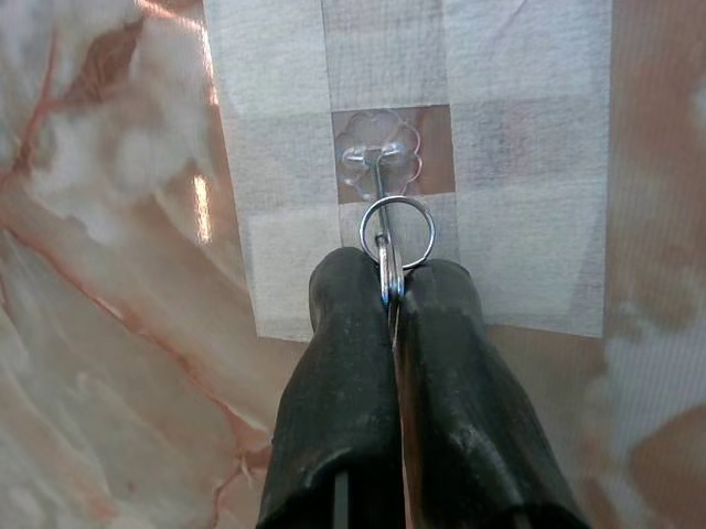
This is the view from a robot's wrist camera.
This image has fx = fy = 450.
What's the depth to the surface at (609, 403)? The camera is 117 mm from the surface at (609, 403).
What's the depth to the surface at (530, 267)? The camera is 111 mm from the surface at (530, 267).
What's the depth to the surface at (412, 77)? The camera is 105 mm from the surface at (412, 77).
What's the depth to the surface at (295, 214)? The camera is 126 mm from the surface at (295, 214).
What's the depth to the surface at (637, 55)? The camera is 91 mm from the surface at (637, 55).
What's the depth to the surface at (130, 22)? The camera is 126 mm from the surface at (130, 22).
